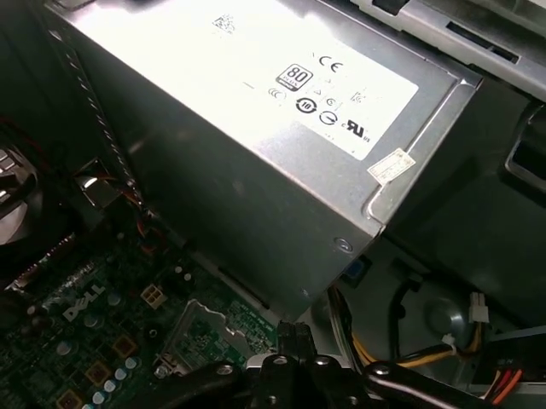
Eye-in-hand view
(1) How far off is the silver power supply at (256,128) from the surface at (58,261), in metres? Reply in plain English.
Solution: About 0.185m apart.
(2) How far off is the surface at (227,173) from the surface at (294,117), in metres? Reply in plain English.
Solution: About 0.031m apart.
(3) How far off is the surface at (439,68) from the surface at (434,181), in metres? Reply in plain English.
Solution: About 0.082m apart.
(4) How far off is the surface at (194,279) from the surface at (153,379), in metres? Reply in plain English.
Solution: About 0.062m apart.
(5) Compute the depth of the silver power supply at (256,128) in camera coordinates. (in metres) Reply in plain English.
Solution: Depth: 0.103m.
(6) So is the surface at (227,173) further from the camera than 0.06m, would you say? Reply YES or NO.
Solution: YES
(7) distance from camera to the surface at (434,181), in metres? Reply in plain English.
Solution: It's 0.191m away.
